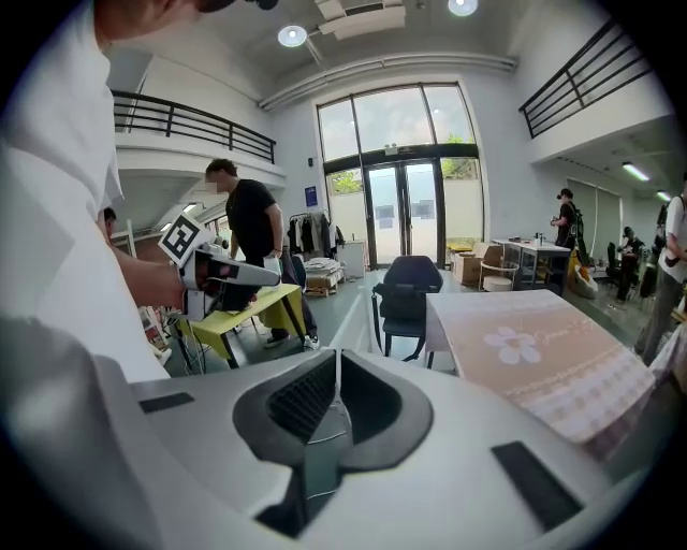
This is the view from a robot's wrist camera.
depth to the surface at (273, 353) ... 4.8 feet
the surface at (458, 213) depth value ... 9.6 feet
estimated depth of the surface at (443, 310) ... 1.8 feet
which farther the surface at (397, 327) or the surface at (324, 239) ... the surface at (324, 239)
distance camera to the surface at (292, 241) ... 11.8 feet
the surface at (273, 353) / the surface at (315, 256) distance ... 8.1 feet
